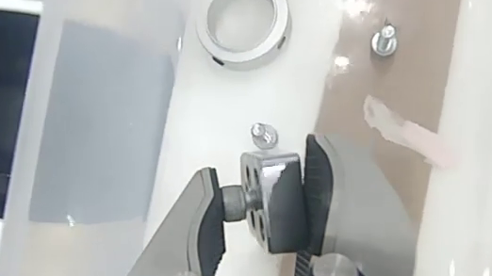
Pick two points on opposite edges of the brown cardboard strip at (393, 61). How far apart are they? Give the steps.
True size ≈ 5.7 cm
Opposite edges: (333, 50), (448, 71)
Size in pixels = √((448 − 333)² + (71 − 50)²) = 117 px
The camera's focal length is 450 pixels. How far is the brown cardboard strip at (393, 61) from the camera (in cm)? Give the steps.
Distance from the camera = focal length × true size / size in pixels = 450 × 5.7 / 117 = 21.9 cm
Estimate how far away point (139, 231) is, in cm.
24.2
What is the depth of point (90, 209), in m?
0.197
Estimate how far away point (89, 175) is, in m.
0.192
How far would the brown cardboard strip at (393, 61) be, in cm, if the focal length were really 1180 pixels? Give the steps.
Distance from the camera = focal length × true size / size in pixels = 1180 × 5.7 / 117 = 57.5 cm
